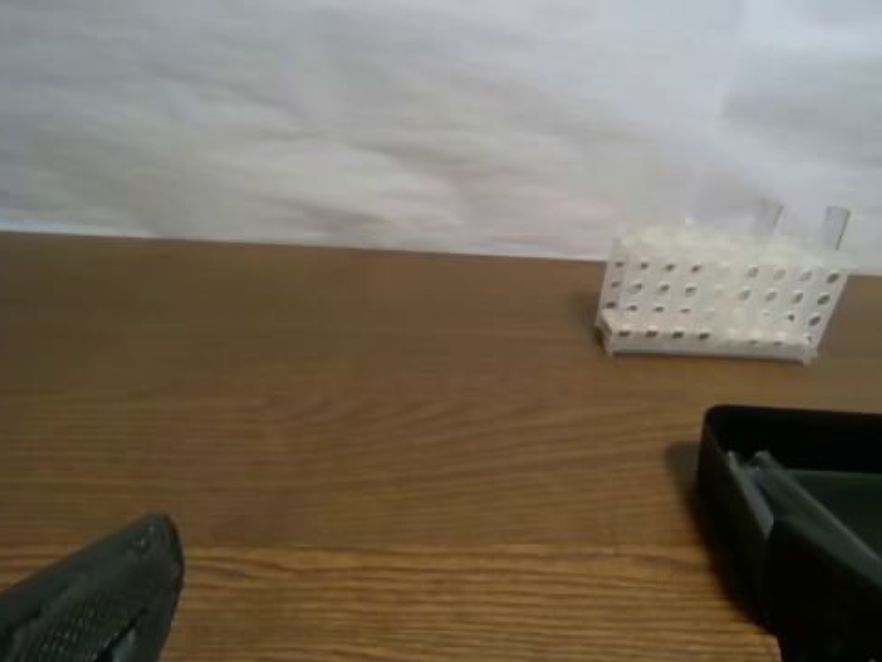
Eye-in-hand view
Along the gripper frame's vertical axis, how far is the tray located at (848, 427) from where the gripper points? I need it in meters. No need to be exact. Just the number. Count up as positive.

-0.14

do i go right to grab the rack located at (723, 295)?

Yes.

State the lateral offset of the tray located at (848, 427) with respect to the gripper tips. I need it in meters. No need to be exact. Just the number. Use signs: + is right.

0.22

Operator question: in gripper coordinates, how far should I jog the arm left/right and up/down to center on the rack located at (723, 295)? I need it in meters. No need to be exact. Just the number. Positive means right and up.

0.18, -0.11

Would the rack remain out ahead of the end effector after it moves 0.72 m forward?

No.

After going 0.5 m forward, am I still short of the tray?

No.

